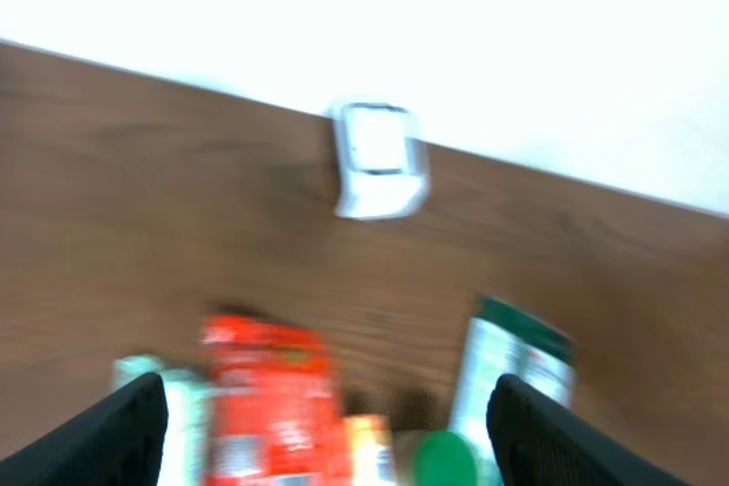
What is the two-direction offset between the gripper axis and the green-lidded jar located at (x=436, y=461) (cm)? Go 9.5 cm to the right and 25.7 cm down.
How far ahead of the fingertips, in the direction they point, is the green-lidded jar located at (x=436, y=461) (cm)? Roughly 18.1 cm ahead of the tips.
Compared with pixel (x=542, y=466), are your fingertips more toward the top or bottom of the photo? The fingertips are closer to the top edge than pixel (x=542, y=466).
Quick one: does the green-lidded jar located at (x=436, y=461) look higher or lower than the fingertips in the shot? In the shot, the green-lidded jar located at (x=436, y=461) appears lower than the fingertips.
